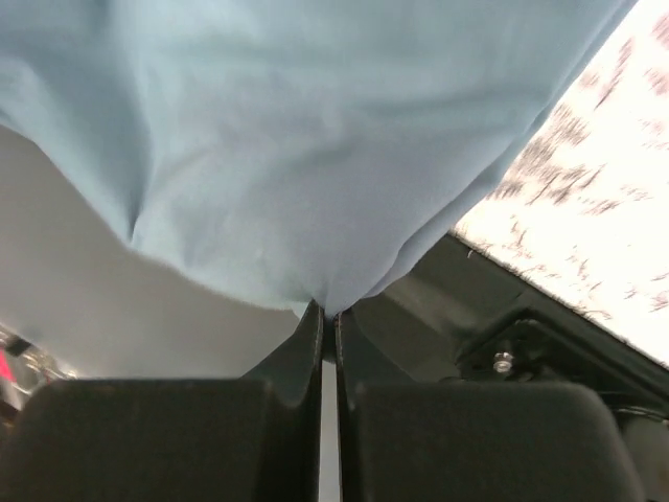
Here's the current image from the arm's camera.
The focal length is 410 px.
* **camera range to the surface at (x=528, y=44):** 0.15 m
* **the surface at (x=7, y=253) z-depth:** 0.43 m
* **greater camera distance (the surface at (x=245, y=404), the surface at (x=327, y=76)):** the surface at (x=327, y=76)
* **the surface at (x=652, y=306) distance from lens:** 0.20 m
